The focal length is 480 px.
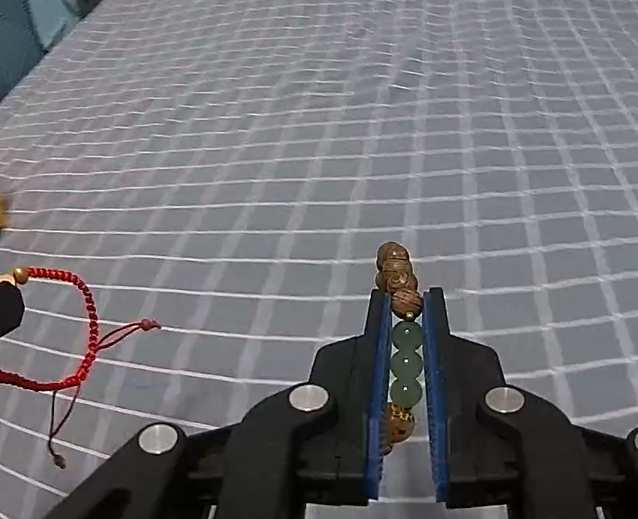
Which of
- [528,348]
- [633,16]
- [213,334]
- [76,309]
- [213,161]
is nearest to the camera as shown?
[528,348]

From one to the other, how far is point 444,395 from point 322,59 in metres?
0.671

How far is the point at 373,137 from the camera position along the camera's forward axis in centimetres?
49.9

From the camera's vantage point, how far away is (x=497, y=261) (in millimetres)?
342

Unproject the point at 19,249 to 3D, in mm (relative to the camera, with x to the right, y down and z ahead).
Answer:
(-339, 3, 464)

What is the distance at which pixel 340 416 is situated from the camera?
77 mm

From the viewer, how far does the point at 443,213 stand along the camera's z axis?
393mm

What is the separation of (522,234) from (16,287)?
34.4cm

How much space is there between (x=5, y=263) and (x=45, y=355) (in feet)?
0.552

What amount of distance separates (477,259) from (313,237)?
135 mm

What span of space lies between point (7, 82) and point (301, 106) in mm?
780

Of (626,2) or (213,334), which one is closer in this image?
(213,334)

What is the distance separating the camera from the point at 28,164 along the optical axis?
0.608 m

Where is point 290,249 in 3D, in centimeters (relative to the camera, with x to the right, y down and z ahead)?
(-2.4, -0.8, 39.6)

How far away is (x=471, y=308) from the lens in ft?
1.039

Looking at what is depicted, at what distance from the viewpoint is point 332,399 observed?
0.254 feet

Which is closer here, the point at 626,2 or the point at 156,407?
the point at 156,407

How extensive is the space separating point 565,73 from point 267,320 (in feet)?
1.632

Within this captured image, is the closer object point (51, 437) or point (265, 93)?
point (51, 437)

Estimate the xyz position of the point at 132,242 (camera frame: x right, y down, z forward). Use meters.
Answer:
(-0.180, -0.011, 0.438)

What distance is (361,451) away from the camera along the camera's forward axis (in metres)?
0.070

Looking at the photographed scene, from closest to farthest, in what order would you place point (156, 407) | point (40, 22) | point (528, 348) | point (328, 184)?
point (528, 348) < point (156, 407) < point (328, 184) < point (40, 22)

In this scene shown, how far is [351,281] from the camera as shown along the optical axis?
358 millimetres
